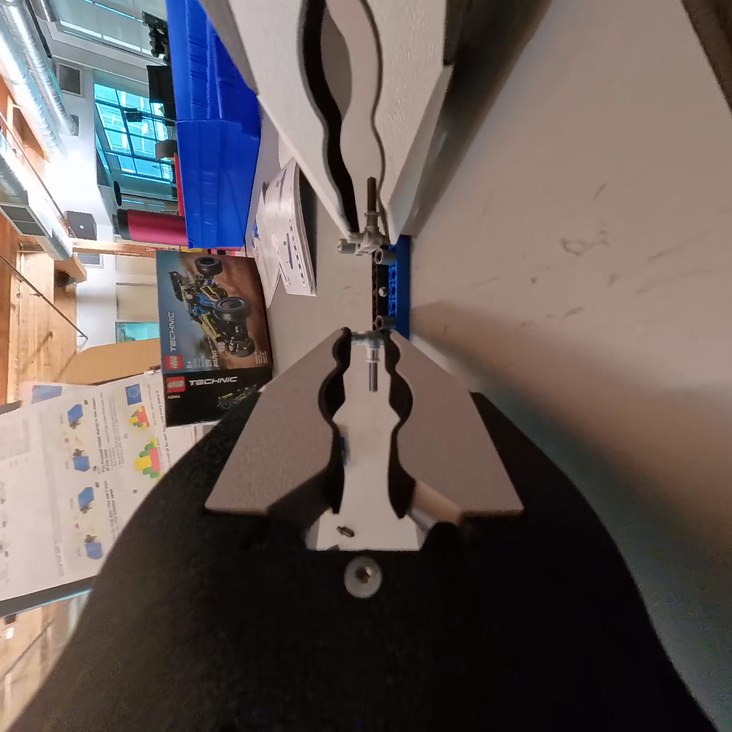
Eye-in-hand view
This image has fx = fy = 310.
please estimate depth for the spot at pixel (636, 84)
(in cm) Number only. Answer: 7.3
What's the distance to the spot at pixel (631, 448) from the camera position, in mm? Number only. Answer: 79
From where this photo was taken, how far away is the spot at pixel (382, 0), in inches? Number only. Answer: 3.3
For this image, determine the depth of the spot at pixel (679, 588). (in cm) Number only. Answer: 7.3
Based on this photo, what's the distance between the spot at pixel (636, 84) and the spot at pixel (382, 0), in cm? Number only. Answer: 6.9
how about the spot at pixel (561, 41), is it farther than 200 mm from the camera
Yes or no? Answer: no
